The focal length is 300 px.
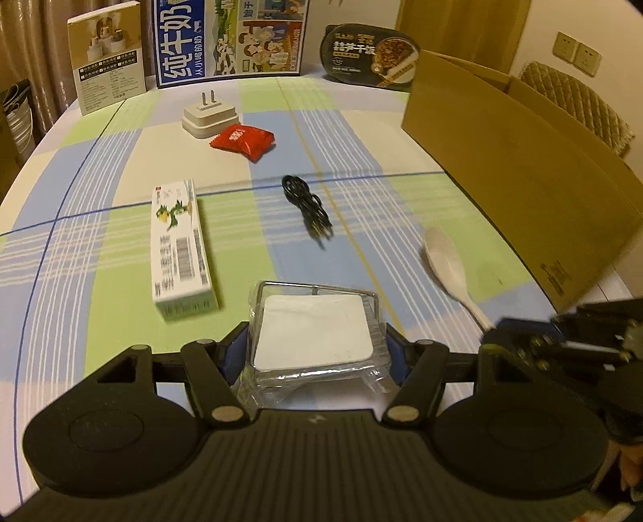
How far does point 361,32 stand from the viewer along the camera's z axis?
0.45m

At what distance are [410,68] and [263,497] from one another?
652mm

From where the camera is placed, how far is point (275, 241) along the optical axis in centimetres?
23.8

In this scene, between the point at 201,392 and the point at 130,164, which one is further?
the point at 130,164

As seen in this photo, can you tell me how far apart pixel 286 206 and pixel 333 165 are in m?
0.09

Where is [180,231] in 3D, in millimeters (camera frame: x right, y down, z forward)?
(-97, -17, 199)

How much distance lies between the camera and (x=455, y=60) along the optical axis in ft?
1.06

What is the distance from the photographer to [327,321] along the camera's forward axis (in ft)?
0.47

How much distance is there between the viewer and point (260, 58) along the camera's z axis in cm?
46.2

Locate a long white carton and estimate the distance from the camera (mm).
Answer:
(179, 249), 188 mm

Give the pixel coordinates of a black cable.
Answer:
[308, 205]

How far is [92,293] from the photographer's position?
0.18 m

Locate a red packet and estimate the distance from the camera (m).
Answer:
(243, 141), 0.299 m

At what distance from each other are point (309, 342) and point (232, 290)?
91 millimetres

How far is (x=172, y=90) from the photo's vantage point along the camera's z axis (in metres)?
0.43

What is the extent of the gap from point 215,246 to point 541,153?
29.5 cm

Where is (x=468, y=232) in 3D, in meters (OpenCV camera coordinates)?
(0.154, -0.024, 0.274)

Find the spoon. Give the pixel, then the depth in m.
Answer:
[444,261], 0.241 m

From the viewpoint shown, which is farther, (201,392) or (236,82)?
(236,82)

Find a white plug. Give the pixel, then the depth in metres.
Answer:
(209,117), 0.317 metres

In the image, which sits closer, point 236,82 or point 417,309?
point 417,309

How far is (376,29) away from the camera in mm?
446
